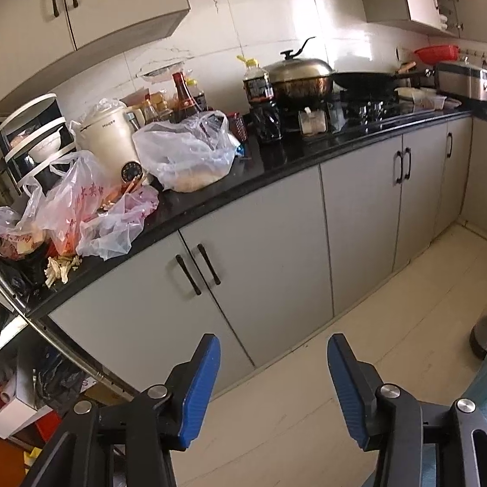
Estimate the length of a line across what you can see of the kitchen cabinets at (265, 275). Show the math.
Physical span ≈ 38.4 cm
Edge pixels: (216, 300), (328, 243)
Span in the image = sqrt((328 - 216)^2 + (300 - 243)^2) = 126 px
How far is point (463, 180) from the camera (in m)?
1.20
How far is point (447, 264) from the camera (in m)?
1.23
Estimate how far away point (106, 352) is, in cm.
60.0
